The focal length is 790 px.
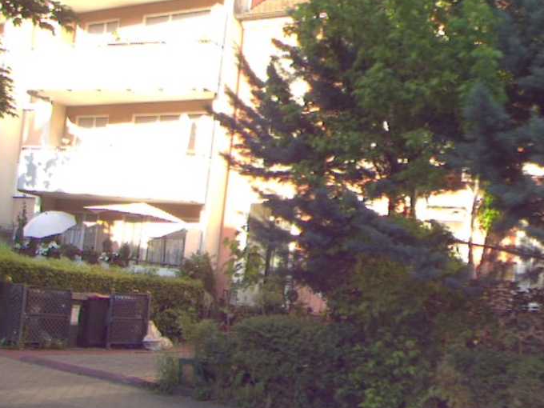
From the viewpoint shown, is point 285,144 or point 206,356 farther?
point 206,356

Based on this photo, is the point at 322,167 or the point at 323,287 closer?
the point at 322,167

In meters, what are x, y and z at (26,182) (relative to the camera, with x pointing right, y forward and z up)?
(-6.83, 23.11, 0.53)

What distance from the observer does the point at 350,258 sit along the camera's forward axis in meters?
9.24

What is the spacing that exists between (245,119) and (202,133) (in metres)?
10.1

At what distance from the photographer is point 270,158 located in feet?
31.7

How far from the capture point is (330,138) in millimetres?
9304

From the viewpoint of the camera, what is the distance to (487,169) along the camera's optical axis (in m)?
7.37

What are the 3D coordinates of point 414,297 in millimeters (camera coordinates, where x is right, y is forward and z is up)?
(1637, 8915, -1020)

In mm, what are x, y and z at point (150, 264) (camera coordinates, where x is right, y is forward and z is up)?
(-3054, 20490, -1508)

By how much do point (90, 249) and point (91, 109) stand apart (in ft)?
13.1

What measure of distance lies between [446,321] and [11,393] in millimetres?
5378

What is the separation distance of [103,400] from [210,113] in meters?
3.71

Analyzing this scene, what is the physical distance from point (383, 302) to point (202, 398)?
3.19 m

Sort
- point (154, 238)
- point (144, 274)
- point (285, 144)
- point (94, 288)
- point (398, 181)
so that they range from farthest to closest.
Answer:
point (154, 238)
point (144, 274)
point (94, 288)
point (285, 144)
point (398, 181)

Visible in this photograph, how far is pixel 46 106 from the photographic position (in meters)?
24.9

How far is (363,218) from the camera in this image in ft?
26.7

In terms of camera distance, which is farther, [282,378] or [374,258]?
[282,378]

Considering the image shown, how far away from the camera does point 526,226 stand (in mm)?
7364

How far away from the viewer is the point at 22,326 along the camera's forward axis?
47.4ft

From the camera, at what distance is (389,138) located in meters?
9.05

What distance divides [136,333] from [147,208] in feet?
15.1

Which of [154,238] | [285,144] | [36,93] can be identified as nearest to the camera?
[285,144]
